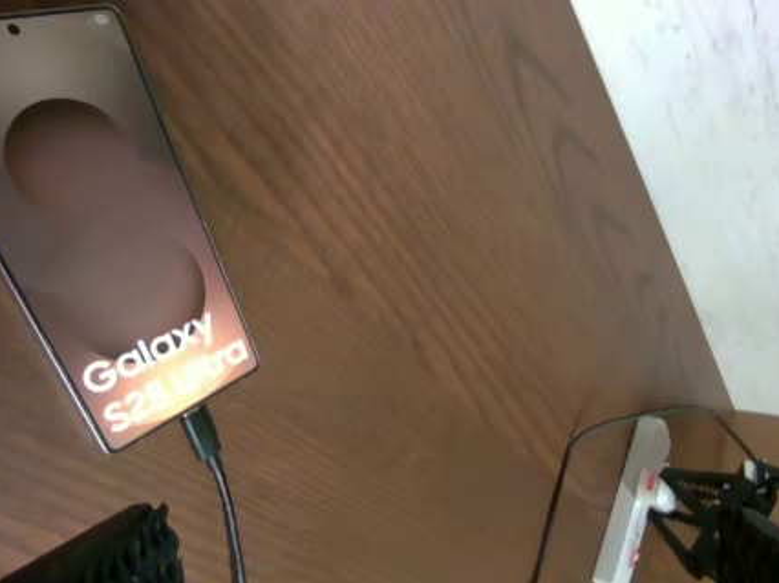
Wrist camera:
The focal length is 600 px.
Distance and direction, both horizontal and vertical, from the gripper's aim to the phone at 24,90 (inches)? left 5.9 inches, up 2.2 inches
How far must the jaws travel forward to reach the level of the phone at 24,90 (inches)? about 6.0 inches
